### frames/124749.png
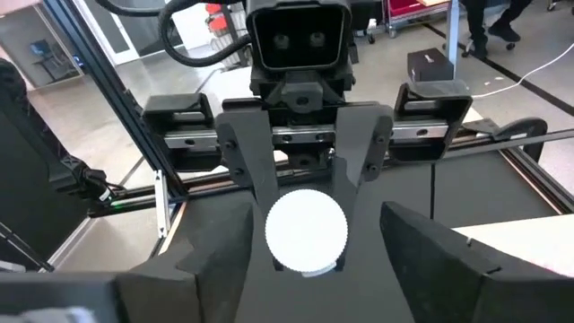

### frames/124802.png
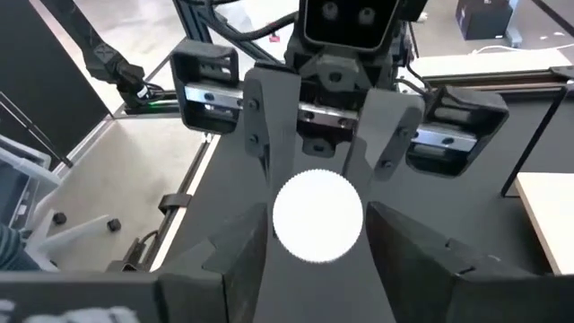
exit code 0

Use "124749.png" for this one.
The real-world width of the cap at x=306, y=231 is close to 3 cm.
